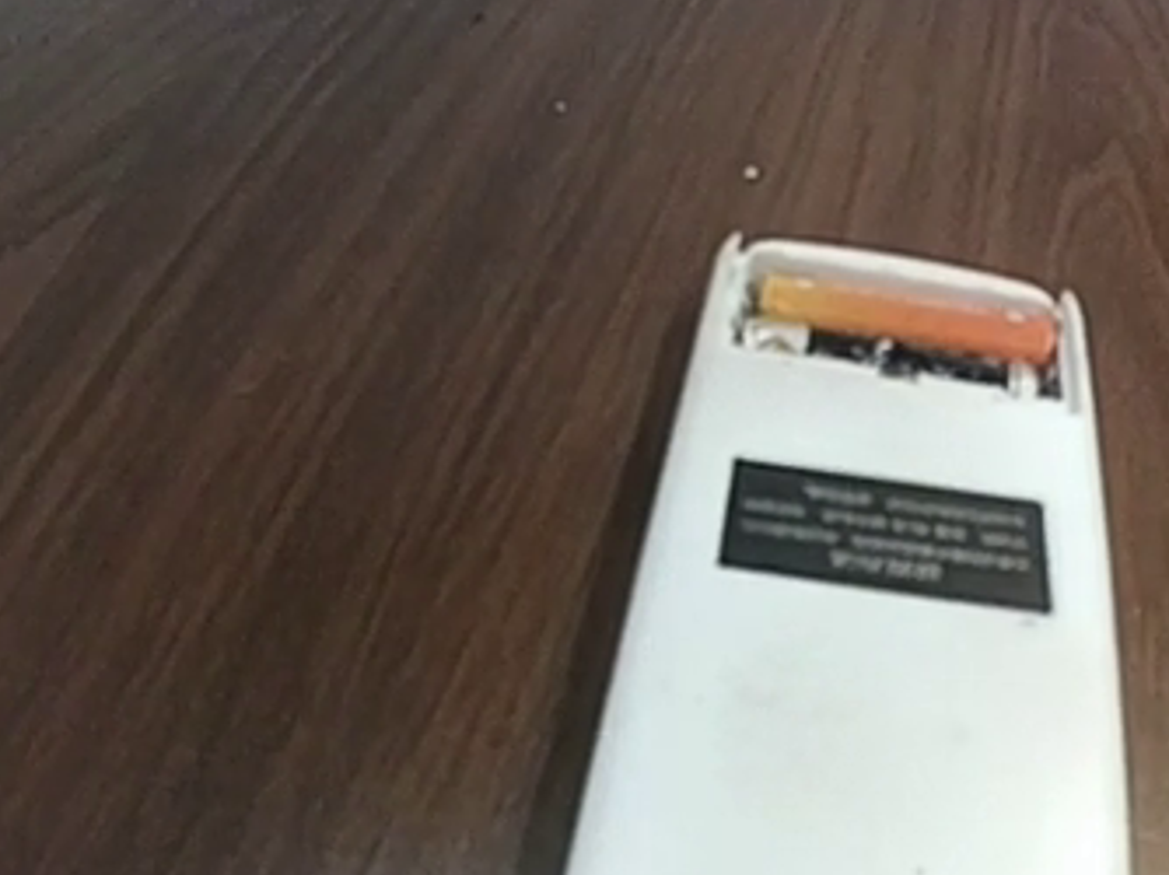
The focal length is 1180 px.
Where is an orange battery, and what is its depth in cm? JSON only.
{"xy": [999, 334], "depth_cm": 16.3}
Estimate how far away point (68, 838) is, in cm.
11.4
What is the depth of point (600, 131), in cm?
21.6
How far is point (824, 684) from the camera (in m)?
0.117
